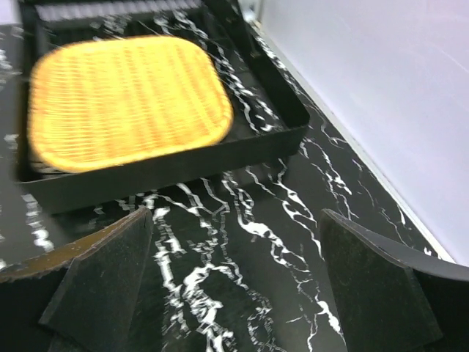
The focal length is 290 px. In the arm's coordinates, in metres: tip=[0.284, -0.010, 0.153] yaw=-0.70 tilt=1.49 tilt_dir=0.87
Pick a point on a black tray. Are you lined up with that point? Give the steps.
Black tray: pixel (183, 165)
Where the gripper would land if lowered vertically: (221, 291)
Offset right in the picture ~ -0.043 m
Offset up in the picture ~ 0.104 m
Picture right, in the arm's axes = (cos(yaw), sin(yaw)) = (cos(-0.70), sin(-0.70)) = (0.765, -0.644)
Picture up, in the arm's axes = (-sin(yaw), cos(yaw)) = (0.644, 0.765)
Move = offset right * picture right + offset up * picture up = -0.043 * (0.765, -0.644) + 0.104 * (0.644, 0.765) = (0.034, 0.107) m
Target = tip + move = (0.284, -0.010) + (0.034, 0.107) = (0.318, 0.097) m
Length of the move = sqrt(0.034**2 + 0.107**2) = 0.112 m
Lined up (within 0.02 m)? 0.112 >= 0.02, so no
